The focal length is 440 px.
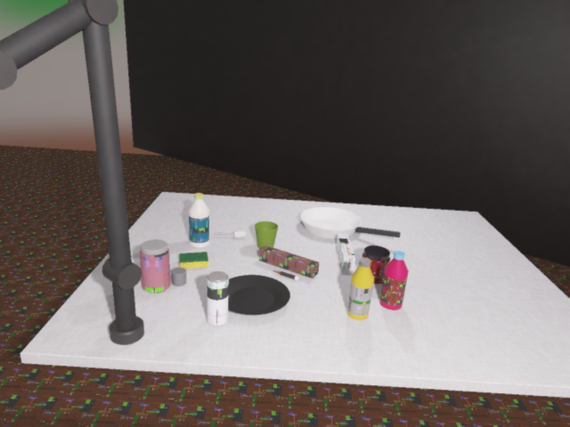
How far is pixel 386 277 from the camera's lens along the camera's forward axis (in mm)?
1207

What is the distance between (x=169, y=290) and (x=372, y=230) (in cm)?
76.1

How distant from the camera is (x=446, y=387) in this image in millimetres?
989

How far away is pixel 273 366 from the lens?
98.6cm

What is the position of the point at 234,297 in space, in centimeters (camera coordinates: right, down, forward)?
(-14.1, 23.6, 123.2)

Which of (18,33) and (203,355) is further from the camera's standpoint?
(203,355)

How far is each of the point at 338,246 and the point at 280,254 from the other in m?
0.240

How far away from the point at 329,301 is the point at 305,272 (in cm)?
14.7

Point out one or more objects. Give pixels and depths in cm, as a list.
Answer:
- cylinder [179,277]: 126.4 cm
- jar [155,266]: 119.8 cm
- bottle [199,222]: 148.4 cm

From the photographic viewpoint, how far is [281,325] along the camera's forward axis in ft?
3.716

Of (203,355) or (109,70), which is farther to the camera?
(203,355)

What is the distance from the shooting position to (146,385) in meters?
2.053

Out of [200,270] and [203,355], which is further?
[200,270]

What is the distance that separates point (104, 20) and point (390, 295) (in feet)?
3.094

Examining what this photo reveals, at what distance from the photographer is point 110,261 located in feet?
3.158

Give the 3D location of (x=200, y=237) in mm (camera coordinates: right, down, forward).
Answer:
(-289, 81, 1505)

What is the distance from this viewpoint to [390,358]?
103.5 centimetres

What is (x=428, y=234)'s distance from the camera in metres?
1.746
